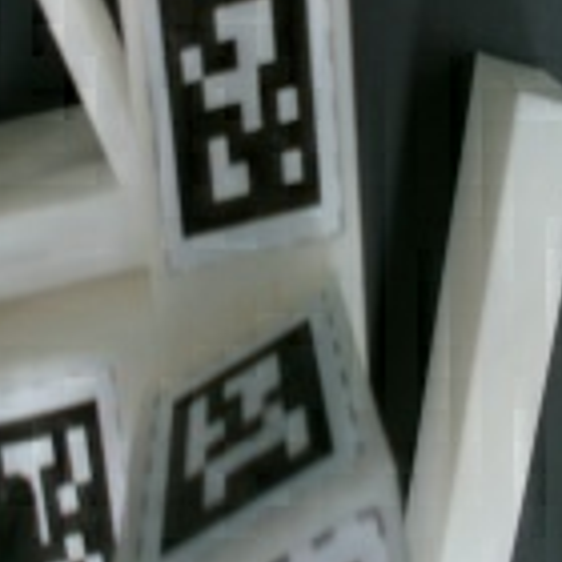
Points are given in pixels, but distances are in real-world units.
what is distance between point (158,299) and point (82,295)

About 1.5 centimeters apart.

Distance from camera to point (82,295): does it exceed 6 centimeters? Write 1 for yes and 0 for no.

1

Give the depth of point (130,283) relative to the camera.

9.8 centimeters, roughly.

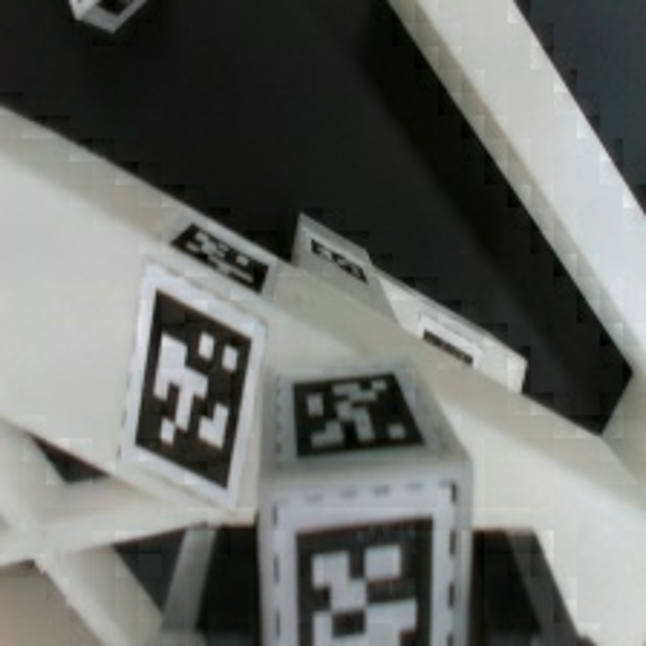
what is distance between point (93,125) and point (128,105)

About 1.4 centimeters apart.

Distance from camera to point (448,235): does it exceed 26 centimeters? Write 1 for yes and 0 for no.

0

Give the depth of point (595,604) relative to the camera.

11.3 centimeters, roughly.

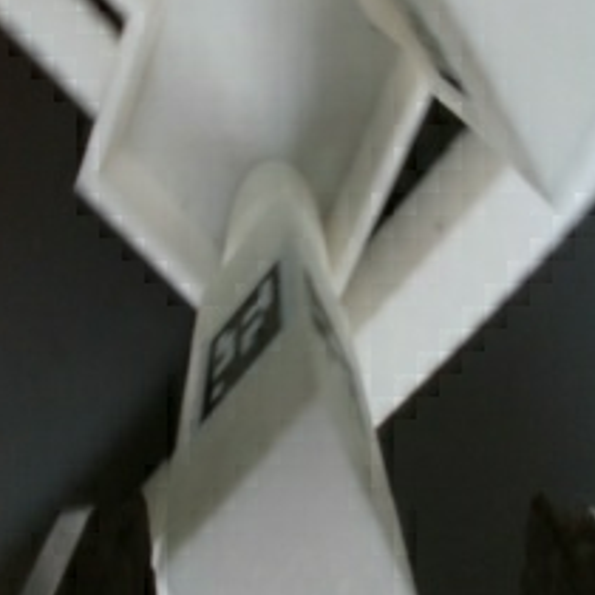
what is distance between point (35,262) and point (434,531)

About 17.1 centimeters apart.

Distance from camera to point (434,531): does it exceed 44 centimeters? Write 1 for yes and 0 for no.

0

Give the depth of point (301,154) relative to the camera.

15.3 centimeters, roughly.

